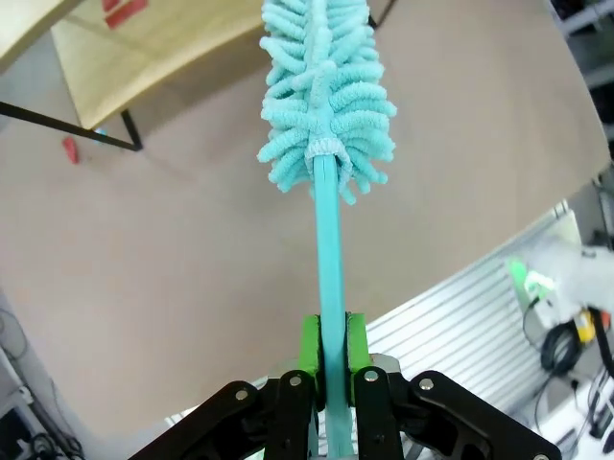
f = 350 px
If you stretched a string from the spot at x=136, y=26 straight to the spot at x=505, y=103, how long would it be in centimetres? Format: JSON

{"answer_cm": 55.7}

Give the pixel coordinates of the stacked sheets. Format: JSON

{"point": null}

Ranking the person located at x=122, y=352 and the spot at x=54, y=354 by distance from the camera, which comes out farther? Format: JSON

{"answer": null}

From the camera, how far is the handle located at x=331, y=259 in centimetres? Format: JSON

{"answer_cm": 13.4}

Which one is more in the foreground, the spot at x=546, y=300 or the spot at x=389, y=233? Format: JSON

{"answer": "spot at x=389, y=233"}

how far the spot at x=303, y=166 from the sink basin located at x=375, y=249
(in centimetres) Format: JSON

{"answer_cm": null}

